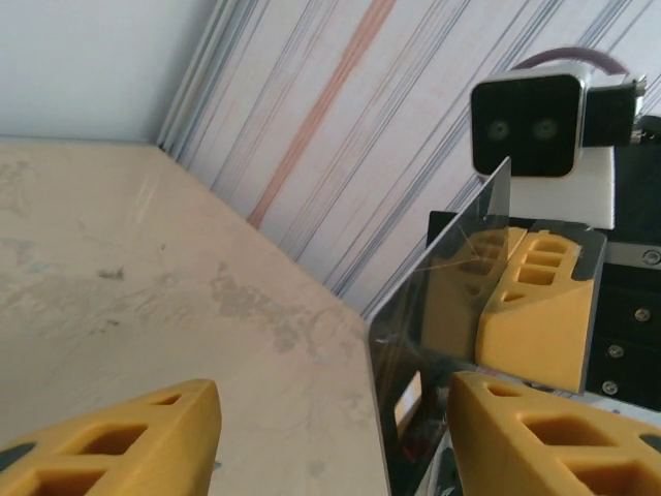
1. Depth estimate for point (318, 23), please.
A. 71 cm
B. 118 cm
A.
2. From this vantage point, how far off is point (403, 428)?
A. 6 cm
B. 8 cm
B.
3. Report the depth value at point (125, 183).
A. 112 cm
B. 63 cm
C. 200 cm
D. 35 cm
B.
